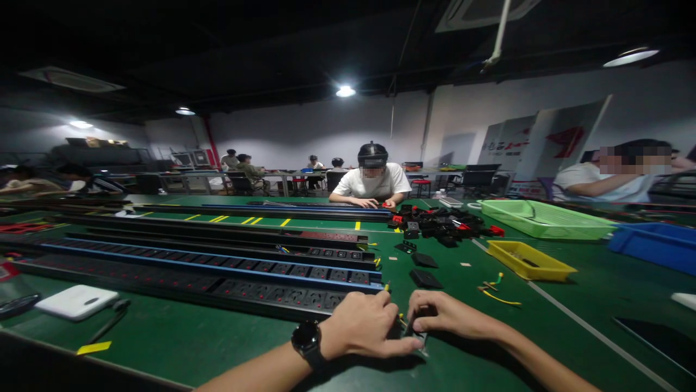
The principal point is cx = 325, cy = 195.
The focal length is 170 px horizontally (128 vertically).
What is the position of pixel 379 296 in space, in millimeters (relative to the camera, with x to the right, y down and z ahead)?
(102, 254, 323)

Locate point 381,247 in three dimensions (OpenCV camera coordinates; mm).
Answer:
(202, 249, 621)

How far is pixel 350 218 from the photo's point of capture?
2.908 feet

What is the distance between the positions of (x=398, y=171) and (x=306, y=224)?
79.0 cm

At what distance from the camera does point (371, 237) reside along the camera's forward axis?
0.715 metres

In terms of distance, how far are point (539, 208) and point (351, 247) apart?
1.098 meters

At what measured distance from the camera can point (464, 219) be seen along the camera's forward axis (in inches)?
31.16

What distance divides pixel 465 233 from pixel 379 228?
13.20 inches

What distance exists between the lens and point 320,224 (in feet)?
2.852

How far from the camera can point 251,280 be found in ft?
1.380

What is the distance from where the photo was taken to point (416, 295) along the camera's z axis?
14.30 inches

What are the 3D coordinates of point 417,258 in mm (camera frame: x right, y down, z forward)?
(287, 259, 534)

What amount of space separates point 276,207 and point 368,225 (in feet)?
1.899

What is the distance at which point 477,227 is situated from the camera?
730 mm

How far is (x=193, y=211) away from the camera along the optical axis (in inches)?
45.26

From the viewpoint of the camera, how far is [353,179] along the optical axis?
1.277 m
